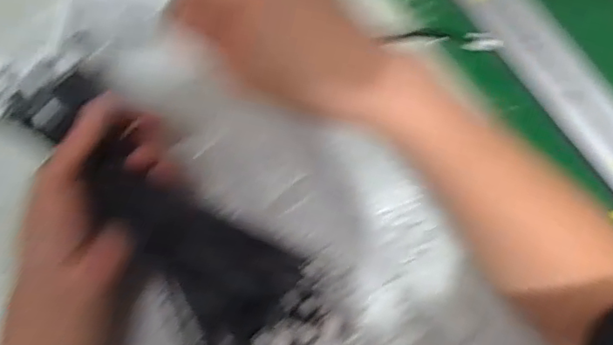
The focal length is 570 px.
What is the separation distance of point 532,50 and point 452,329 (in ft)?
0.713

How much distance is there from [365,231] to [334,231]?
0.072 feet

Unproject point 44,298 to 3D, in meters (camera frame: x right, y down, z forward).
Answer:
(-0.146, 0.070, 0.365)

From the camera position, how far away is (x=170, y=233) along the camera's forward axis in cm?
39.7

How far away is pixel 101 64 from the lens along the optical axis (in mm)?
437

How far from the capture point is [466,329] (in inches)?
14.67

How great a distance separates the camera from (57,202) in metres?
0.369

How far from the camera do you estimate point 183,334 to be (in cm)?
40.6

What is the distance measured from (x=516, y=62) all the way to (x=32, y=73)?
1.107 ft

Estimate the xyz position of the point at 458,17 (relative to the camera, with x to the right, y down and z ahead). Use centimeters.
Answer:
(11.7, -11.9, 42.1)

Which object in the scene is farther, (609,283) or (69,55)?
(69,55)

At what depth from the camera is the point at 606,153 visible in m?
0.398

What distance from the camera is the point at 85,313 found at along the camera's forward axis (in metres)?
0.379

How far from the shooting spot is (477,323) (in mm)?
370

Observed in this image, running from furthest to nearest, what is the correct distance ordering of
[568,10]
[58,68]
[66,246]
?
[568,10], [58,68], [66,246]

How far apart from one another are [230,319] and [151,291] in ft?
0.175

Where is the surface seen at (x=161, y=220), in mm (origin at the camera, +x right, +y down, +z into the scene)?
(-90, 30, 395)

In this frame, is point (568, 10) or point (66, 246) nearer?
point (66, 246)

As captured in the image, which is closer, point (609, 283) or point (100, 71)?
point (609, 283)

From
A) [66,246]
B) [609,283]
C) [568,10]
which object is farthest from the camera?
[568,10]

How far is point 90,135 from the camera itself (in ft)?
1.226

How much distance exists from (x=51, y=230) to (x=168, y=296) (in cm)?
8.4

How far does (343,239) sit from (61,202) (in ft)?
0.568
